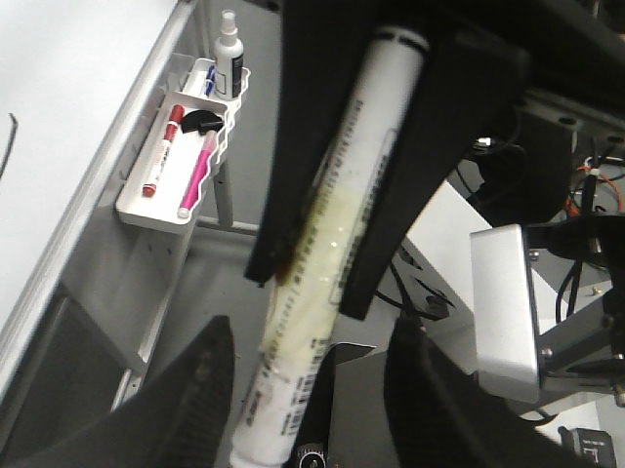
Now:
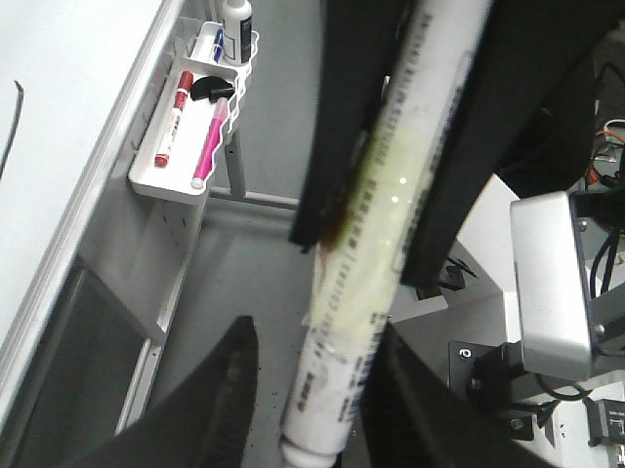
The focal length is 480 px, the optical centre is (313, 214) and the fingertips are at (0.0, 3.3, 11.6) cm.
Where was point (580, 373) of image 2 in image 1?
[530, 395]
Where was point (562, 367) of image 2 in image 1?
[513, 388]
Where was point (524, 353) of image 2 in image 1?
[480, 376]
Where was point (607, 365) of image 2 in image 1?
[558, 386]
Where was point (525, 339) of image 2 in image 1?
[480, 362]
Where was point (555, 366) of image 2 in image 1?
[507, 387]
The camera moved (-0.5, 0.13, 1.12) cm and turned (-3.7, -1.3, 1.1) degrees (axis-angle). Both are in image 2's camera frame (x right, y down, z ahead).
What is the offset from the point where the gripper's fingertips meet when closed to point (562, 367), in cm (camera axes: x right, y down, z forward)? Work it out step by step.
Match in image 1: (513, 388)
Lens distortion: too large to triangulate
Estimated depth ~ 19.7 cm
Right of the camera = (x - centre x) * depth / focal length = (562 - 313) * 19.7 / 480 = 10.2 cm
Down from the camera = (y - centre y) * depth / focal length = (367 - 214) * 19.7 / 480 = 6.3 cm
From the fingertips = (right, down, depth) - fingertips = (10.2, 6.3, 19.7) - (0.0, 3.3, 11.6) = (10.2, 3.0, 8.1) cm
Between the fingers? no
